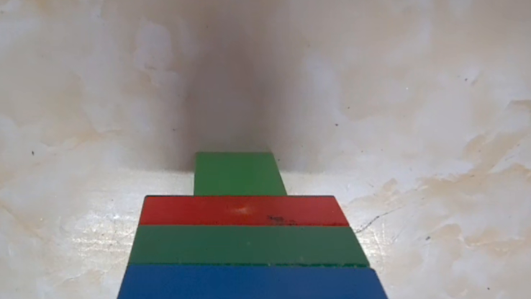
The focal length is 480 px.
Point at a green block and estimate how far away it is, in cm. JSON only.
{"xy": [232, 173], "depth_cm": 18.1}
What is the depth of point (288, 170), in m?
0.201
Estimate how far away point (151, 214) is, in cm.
14.7
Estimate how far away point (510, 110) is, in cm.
19.9
